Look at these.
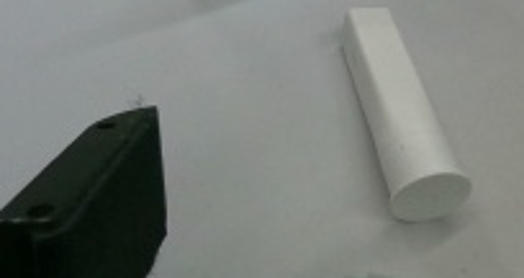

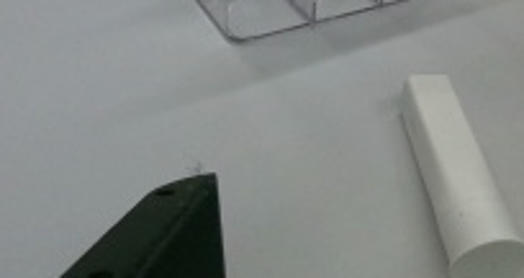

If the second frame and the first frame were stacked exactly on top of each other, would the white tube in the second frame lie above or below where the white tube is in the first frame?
Below
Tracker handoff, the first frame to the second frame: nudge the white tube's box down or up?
Down
